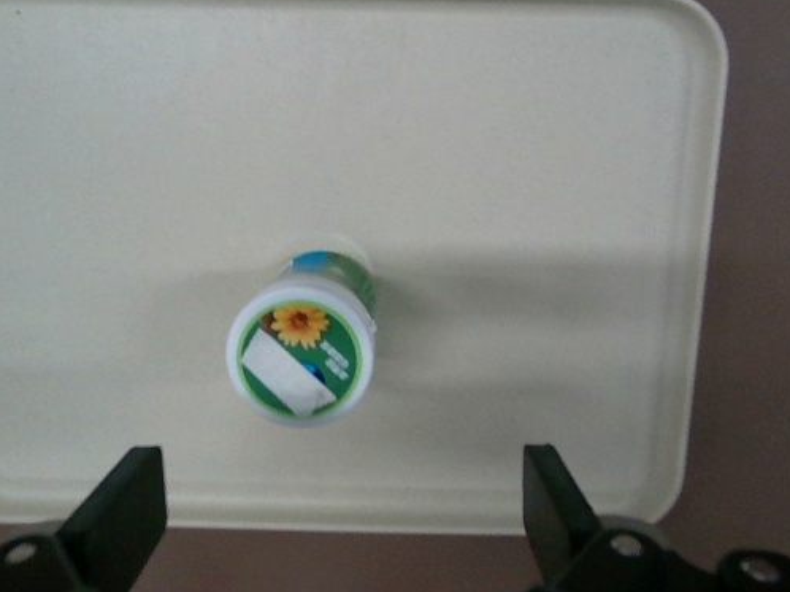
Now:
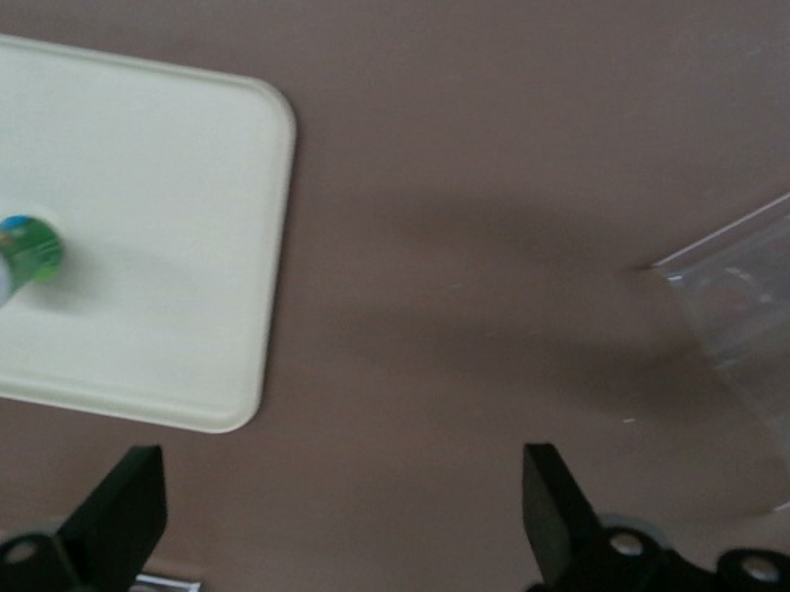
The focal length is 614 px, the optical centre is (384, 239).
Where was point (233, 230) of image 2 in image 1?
[631, 226]
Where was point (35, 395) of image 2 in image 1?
[337, 524]
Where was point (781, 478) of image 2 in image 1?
out of view
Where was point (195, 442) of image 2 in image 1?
hidden
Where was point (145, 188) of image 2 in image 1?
[496, 182]
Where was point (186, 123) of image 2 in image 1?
[555, 75]
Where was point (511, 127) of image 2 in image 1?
out of view
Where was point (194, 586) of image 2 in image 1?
out of view
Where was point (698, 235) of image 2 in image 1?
out of view
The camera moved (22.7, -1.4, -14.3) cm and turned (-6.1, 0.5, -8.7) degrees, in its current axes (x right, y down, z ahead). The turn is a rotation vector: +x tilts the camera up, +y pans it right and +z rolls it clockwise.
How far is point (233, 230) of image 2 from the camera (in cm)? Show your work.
Match in image 1: (631, 226)
Lens distortion: small
With the camera's turn undone = (631, 226) rotated by (6.1, -0.5, 8.7) degrees = (630, 198)
Disparity in x = 630 - 233 = 397 px
Pixels from centre = 630 - 384 = 246 px
Depth = (focal length × move right - pixels from centre × move ahead) / disparity = (614 × 22.7 - 246 × (-14.3)) / 397 = (13937.8 - (-3517.8)) / 397 = 17455.6 / 397 = 44.0 cm
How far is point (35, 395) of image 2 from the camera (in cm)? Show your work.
Match in image 1: (337, 524)
Lens distortion: small
With the camera's turn undone = (337, 524) rotated by (6.1, -0.5, 8.7) degrees = (298, 438)
Disparity in x = 298 - 35 = 263 px
Pixels from centre = 298 - 384 = -86 px
Depth = (focal length × move right - pixels from centre × move ahead) / disparity = (614 × 22.7 - (-86) × (-14.3)) / 263 = (13937.8 - 1229.8) / 263 = 12708 / 263 = 48.3 cm
